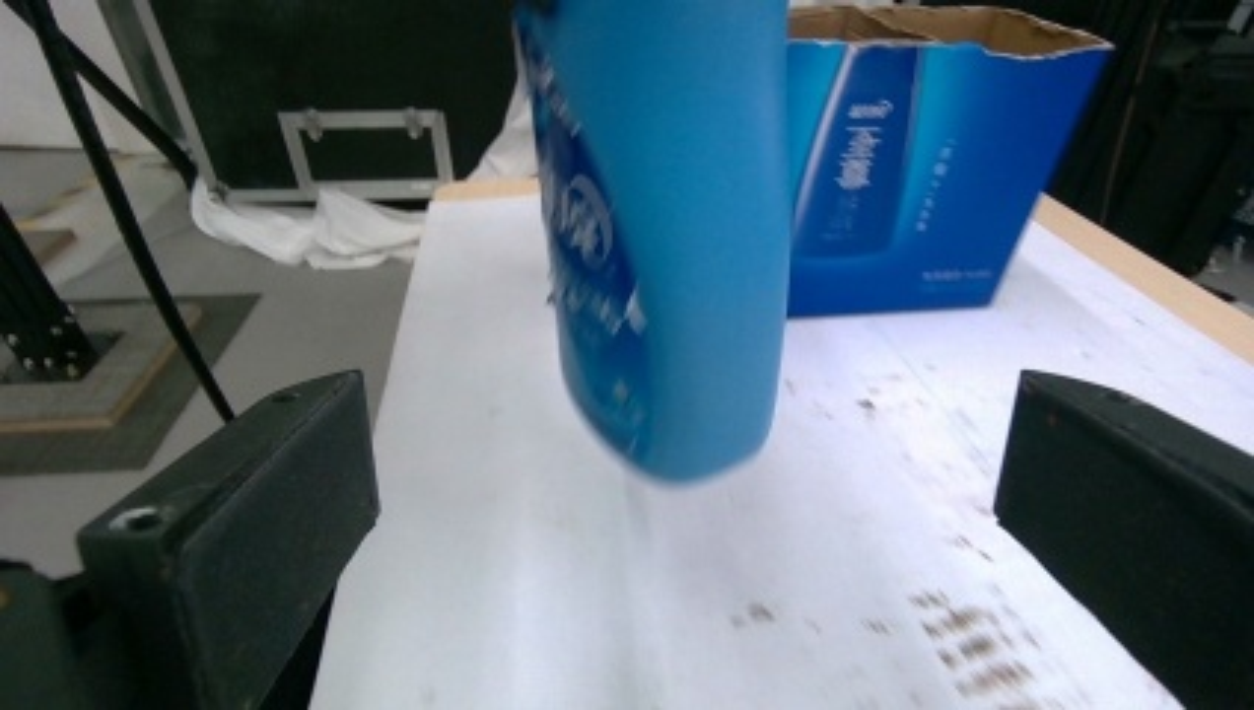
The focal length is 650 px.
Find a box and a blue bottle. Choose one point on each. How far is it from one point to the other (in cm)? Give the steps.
Box: at (939, 93), depth ≈ 32.8 cm
Blue bottle: at (655, 72), depth ≈ 11.0 cm
Offset in the image plane ≈ 17.8 cm
Depth offset = 32.8 − 11.0 = 21.8 cm
Straight-line distance = √(offset in the image plane² + depth offset²) = √(17.8² + 21.8²) = 28.1 cm
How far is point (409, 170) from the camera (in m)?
1.83
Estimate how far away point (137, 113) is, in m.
1.89
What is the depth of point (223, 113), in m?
1.68
